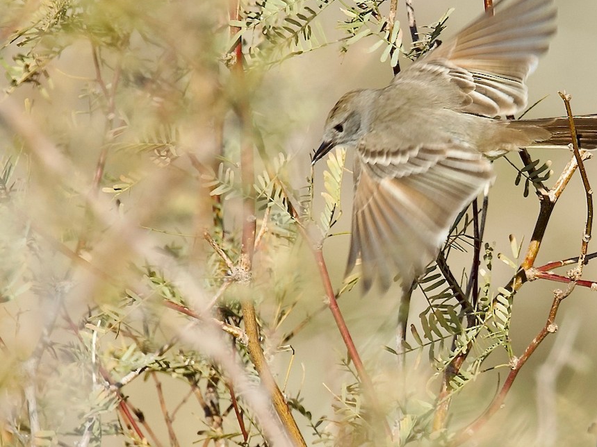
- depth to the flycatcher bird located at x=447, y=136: 86 cm.
